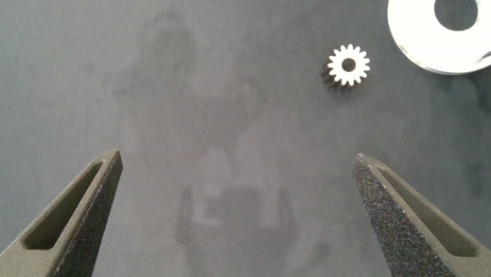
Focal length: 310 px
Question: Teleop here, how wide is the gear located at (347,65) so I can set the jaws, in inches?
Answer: 1.5

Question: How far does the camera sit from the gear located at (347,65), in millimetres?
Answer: 327

